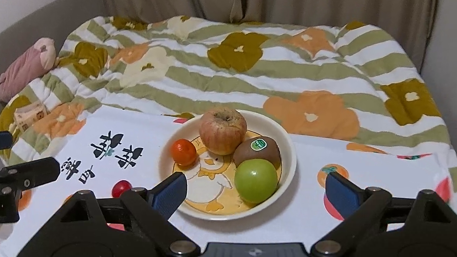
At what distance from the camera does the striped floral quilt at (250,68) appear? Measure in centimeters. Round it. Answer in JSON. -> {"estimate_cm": 89}
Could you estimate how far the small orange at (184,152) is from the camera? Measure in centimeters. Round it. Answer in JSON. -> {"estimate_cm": 34}
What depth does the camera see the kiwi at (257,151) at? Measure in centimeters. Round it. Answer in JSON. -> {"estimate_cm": 33}
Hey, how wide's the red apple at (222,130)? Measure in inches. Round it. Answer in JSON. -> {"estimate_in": 3}
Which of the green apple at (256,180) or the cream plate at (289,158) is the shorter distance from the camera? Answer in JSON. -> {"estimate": "green apple"}
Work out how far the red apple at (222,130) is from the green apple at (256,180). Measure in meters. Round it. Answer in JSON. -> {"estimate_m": 0.09}
